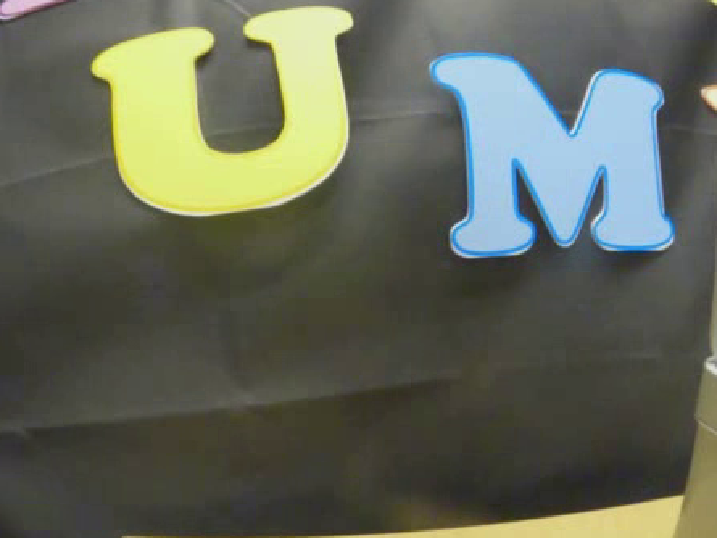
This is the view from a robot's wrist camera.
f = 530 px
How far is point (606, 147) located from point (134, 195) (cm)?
78.5

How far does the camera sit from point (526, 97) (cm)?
81.4

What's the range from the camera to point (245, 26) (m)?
0.777

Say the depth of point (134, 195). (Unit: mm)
748

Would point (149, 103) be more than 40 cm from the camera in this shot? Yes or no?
yes

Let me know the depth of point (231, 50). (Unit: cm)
77.6

